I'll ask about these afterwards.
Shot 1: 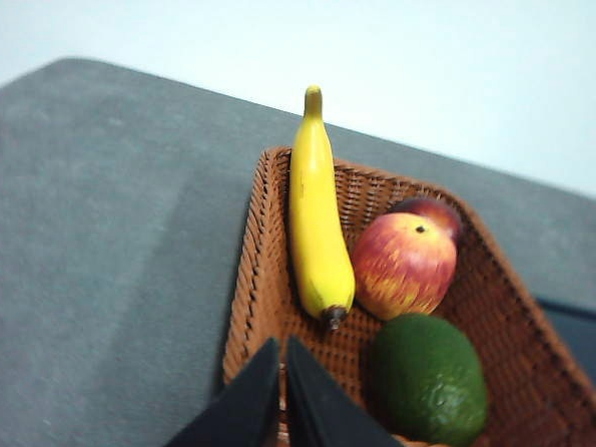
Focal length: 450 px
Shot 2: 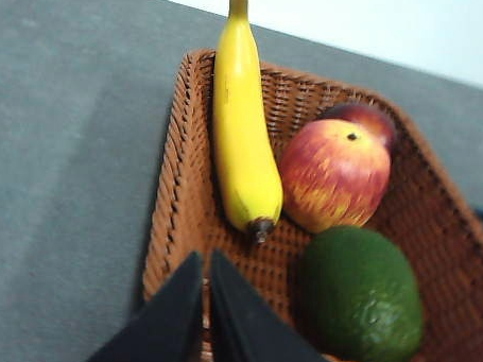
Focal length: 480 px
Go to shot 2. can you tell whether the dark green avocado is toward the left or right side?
right
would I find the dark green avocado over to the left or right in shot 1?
right
